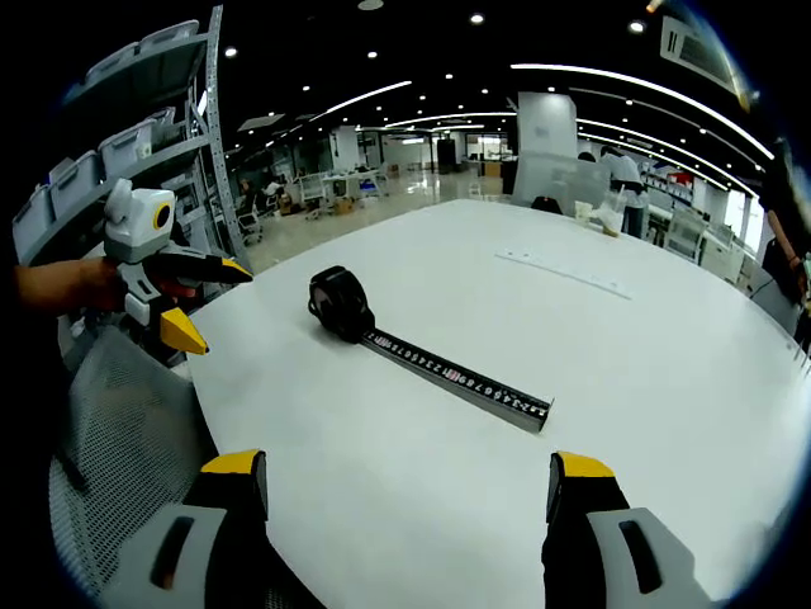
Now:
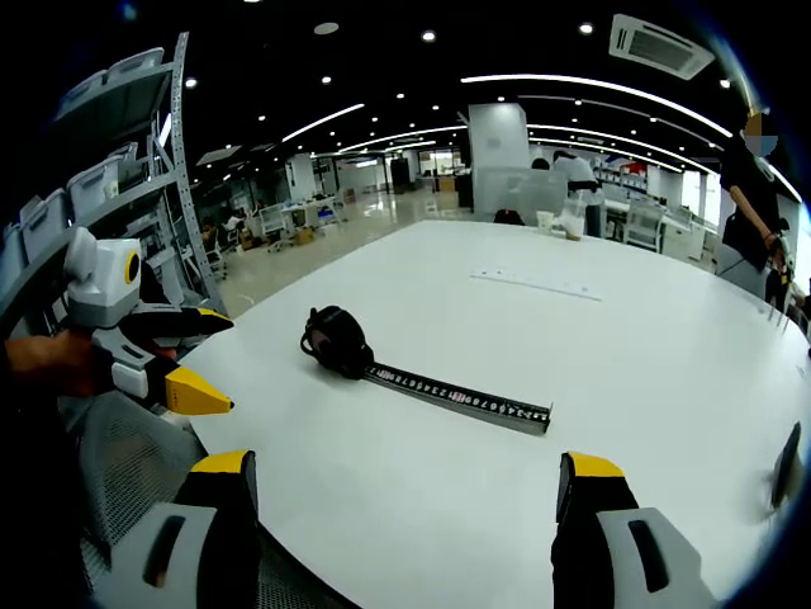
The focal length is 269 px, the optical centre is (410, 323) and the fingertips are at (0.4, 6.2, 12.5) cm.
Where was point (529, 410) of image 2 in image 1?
[526, 402]
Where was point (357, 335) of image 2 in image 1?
[358, 297]
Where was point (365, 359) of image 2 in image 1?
[365, 324]
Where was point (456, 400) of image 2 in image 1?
[450, 378]
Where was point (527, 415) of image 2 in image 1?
[524, 407]
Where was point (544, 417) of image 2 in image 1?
[542, 412]
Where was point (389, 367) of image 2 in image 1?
[387, 334]
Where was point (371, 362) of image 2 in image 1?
[372, 327]
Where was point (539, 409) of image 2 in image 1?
[538, 402]
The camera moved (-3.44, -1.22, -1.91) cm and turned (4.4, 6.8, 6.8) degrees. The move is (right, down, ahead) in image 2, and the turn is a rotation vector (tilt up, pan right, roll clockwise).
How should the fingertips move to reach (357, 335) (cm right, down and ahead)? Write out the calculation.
Match in image 1: (358, 297)
Lens distortion: small
Corrected for the turn = (358, 297) rotated by (-4.4, -6.8, -6.8) degrees = (323, 326)
Parallax in x = 323 − 357 = -34 px
Pixels from centre = 323 − 410 = -87 px
Depth = (focal length × move right − pixels from centre × move ahead) ÷ parallax = (269 × (-3.44) − (-87) × (-1.91)) ÷ (-34) = (-925.36 − 166.17) ÷ (-34) = -1091.53 ÷ (-34) = 32.1 cm
Right of the camera = (x − centre x) × depth ÷ focal length = (357 − 410) × 32.1 ÷ 269 = -6.3 cm
Down from the camera = (y − centre y) × depth ÷ focal length = (335 − 323) × 32.1 ÷ 269 = 1.4 cm
From the fingertips = (right, down, depth) − fingertips = (-6.3, 1.4, 32.1) − (0.4, 6.2, 12.5) = (-6.7, -4.8, 19.6) cm
Between the fingers? no
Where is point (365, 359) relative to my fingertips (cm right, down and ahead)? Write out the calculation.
Match in image 1: (365, 324)
Lens distortion: small
Corrected for the turn = (365, 324) rotated by (-4.4, -6.8, -6.8) degrees = (333, 352)
Parallax in x = 333 − 365 = -32 px
Pixels from centre = 333 − 410 = -77 px
Depth = (focal length × move right − pixels from centre × move ahead) ÷ parallax = (269 × (-3.44) − (-77) × (-1.91)) ÷ (-32) = (-925.36 − 147.07) ÷ (-32) = -1072.43 ÷ (-32) = 33.5 cm
Right of the camera = (x − centre x) × depth ÷ focal length = (365 − 410) × 33.5 ÷ 269 = -5.6 cm
Down from the camera = (y − centre y) × depth ÷ focal length = (359 − 323) × 33.5 ÷ 269 = 4.5 cm
From the fingertips = (right, down, depth) − fingertips = (-5.6, 4.5, 33.5) − (0.4, 6.2, 12.5) = (-6.0, -1.7, 21.0) cm
Between the fingers? no
